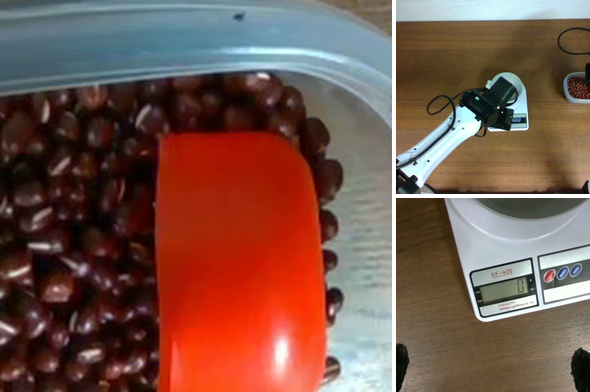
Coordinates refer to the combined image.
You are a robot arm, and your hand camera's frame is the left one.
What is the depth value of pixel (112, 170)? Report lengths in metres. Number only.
0.135

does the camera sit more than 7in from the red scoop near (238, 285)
Nope.

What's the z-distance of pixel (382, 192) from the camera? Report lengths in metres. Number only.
0.194

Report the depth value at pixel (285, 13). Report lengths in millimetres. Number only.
102

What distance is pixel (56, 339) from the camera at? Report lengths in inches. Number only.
5.4

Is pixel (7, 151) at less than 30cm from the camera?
Yep.

